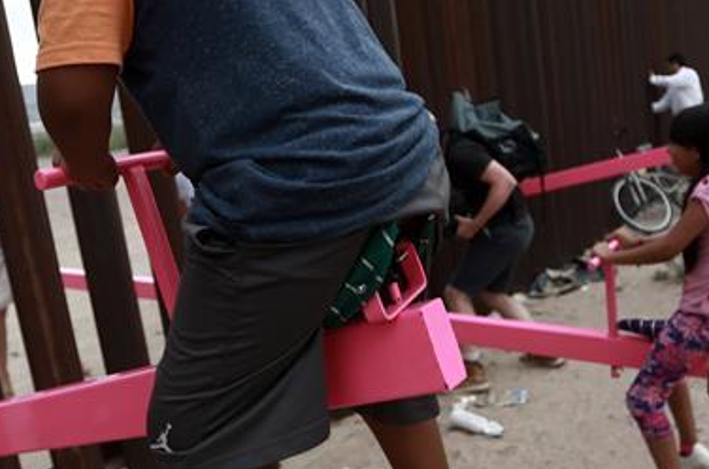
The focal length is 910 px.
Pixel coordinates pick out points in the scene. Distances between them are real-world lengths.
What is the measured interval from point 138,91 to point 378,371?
58cm

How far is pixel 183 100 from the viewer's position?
1.35 meters

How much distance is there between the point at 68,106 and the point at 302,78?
0.33 m

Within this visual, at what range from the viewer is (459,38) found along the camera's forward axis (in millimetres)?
5407

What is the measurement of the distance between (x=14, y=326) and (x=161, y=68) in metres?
7.60

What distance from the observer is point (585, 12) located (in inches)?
300

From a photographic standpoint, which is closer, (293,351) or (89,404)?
(293,351)

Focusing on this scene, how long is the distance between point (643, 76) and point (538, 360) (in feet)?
16.9

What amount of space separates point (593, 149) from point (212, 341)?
6832 millimetres

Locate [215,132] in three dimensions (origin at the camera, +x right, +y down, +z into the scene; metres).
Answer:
(-0.20, -0.15, 1.33)

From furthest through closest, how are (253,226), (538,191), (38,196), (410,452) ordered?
(538,191)
(38,196)
(410,452)
(253,226)

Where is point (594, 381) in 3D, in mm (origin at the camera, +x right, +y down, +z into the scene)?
(1233, 760, 4646)

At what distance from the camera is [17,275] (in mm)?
2957

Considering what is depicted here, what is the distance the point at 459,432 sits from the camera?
427cm

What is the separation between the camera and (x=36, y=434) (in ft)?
6.21

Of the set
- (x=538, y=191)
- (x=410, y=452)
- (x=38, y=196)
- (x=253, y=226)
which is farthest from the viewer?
(x=538, y=191)

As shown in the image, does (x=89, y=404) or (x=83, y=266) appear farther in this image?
(x=83, y=266)

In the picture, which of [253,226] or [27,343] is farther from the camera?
[27,343]

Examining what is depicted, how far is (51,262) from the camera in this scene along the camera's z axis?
9.82 feet

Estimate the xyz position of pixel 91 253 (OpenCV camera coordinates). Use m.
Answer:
(-0.94, 0.07, 3.23)

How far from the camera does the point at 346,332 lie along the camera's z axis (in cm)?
148

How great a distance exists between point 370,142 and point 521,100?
5.10 metres

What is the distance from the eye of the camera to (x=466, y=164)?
4.49 metres
